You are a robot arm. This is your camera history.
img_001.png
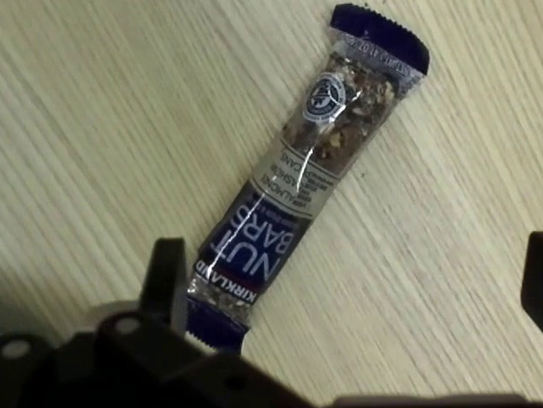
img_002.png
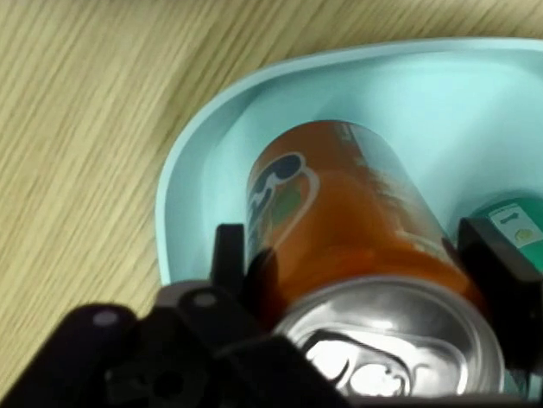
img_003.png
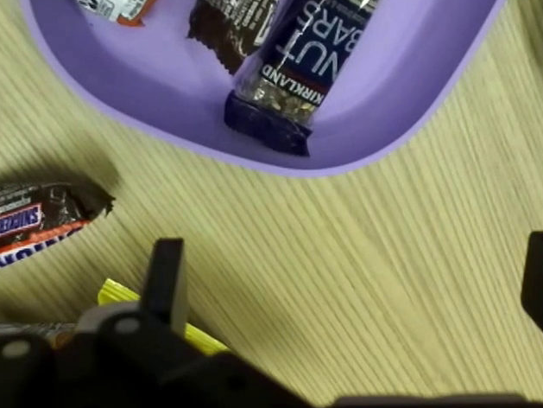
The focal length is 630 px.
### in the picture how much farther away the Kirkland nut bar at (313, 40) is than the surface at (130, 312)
14.1 cm.

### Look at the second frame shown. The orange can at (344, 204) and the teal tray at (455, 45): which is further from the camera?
The teal tray.

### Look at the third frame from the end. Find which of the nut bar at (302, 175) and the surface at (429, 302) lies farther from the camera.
The surface at (429, 302).

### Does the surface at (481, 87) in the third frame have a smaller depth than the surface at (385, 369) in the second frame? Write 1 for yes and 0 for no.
0

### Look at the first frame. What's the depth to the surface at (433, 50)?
27.4 cm.

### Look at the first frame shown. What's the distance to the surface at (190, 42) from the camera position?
26.8 cm.

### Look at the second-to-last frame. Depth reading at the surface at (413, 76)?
23.9 cm.

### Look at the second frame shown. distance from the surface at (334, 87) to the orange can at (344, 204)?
10.0 cm.

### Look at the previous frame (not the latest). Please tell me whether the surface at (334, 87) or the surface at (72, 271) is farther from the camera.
The surface at (72, 271).

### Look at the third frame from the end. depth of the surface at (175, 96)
27.3 cm.

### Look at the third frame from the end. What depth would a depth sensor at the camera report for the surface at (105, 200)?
28.2 cm.

